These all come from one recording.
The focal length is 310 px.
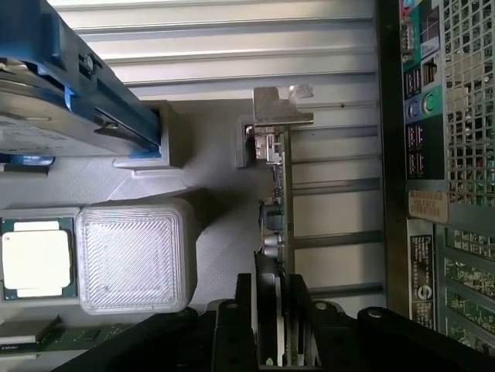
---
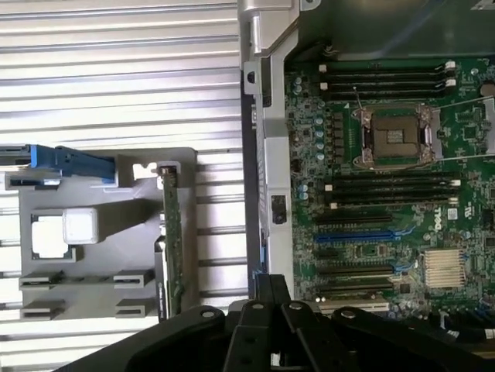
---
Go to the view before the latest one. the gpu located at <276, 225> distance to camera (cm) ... 14.5
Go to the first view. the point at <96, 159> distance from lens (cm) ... 21.1
